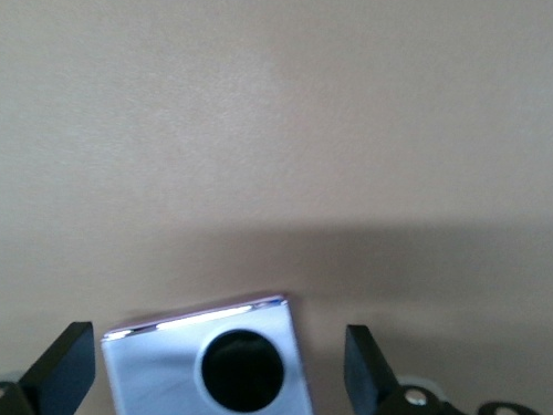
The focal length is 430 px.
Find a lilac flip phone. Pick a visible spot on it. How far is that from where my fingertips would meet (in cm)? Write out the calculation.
Where the fingertips would meet: pixel (223, 335), depth ≈ 16.4 cm
Lilac flip phone: pixel (209, 377), depth ≈ 16.4 cm
Forward = object depth − fingertip depth = 16.4 − 16.4 = 0.0 cm
Right of the fingertips ≈ -0.5 cm
Down from the fingertips ≈ 1.7 cm
Distance = √(forward² + right² + down²) = √(0.0² + (-0.5)² + 1.7²) = 1.8 cm
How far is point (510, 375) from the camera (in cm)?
17.5
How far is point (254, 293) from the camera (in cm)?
18.0
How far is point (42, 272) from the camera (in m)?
0.184
